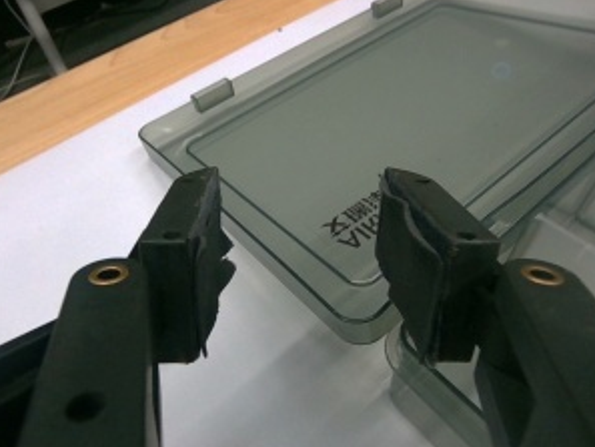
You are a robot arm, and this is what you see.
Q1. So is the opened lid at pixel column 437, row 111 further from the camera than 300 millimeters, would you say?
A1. nope

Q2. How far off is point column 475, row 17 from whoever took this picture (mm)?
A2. It's roughly 236 millimeters from the lens.

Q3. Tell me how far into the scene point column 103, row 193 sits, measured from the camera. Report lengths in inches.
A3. It's 7.2 inches away.

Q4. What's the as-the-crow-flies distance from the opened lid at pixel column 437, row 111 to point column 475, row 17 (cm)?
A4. Roughly 8.7 centimeters in a straight line.

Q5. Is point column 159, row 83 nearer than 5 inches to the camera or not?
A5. nope

